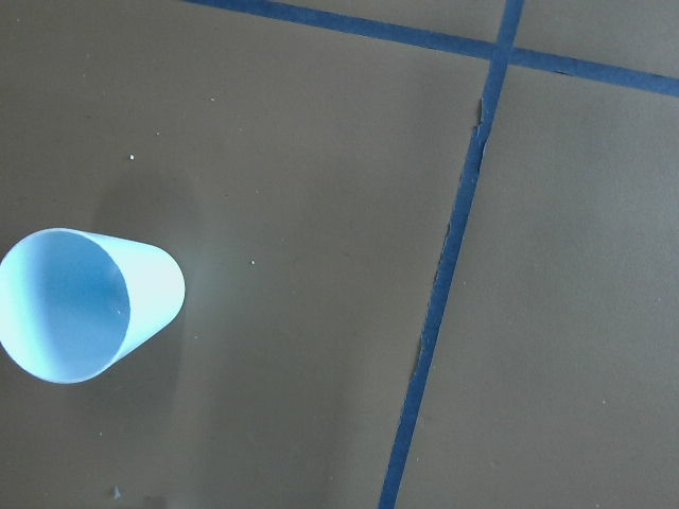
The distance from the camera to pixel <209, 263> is 31.5cm.
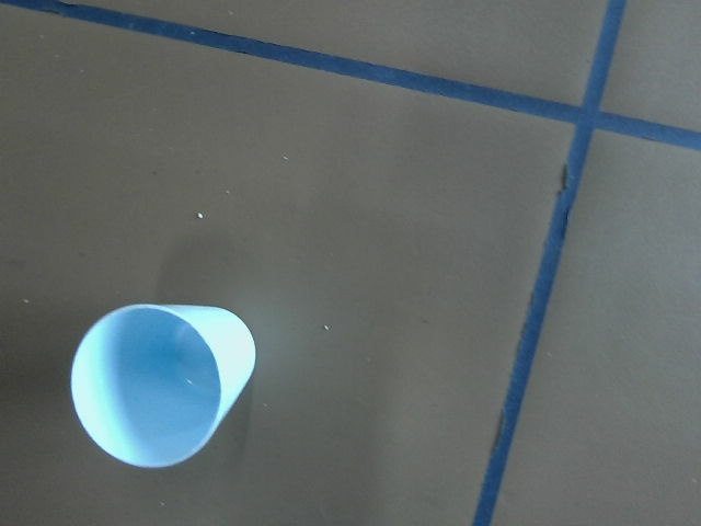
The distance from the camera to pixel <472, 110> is 29.7cm.
